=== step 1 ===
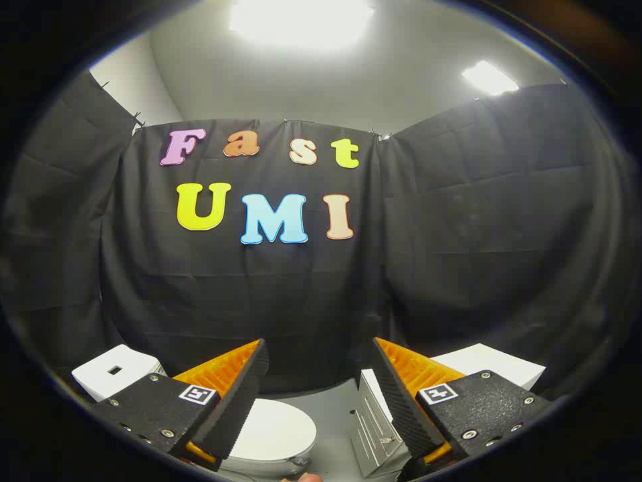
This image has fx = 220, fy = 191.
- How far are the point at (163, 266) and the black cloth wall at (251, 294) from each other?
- ~0.547m
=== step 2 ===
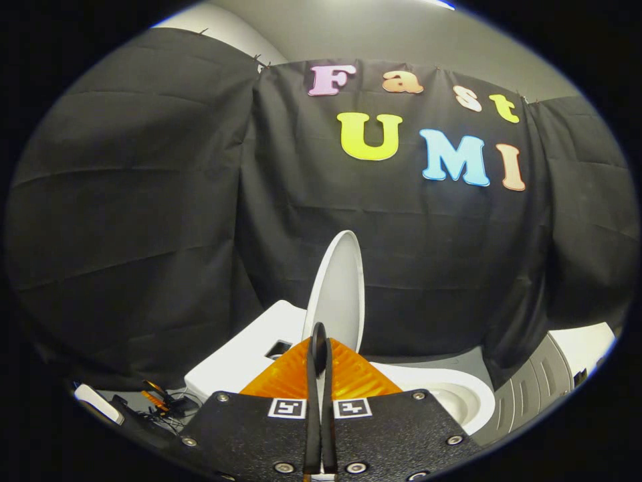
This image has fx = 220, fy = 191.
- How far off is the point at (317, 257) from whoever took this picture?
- ~1.128m
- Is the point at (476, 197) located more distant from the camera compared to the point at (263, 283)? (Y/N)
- N
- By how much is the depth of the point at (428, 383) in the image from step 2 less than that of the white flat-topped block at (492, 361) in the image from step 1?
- 0.070m
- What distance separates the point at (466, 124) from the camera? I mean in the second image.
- ~0.857m
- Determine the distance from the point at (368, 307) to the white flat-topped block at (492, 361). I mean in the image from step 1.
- ~0.839m
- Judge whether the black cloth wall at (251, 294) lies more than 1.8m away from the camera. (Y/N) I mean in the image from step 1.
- N
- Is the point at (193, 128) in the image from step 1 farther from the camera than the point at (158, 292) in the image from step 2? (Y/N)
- Y
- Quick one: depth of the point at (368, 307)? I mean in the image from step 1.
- ~1.231m
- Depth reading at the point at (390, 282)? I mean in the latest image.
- ~1.030m
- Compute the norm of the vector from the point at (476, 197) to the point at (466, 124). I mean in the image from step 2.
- ~0.502m
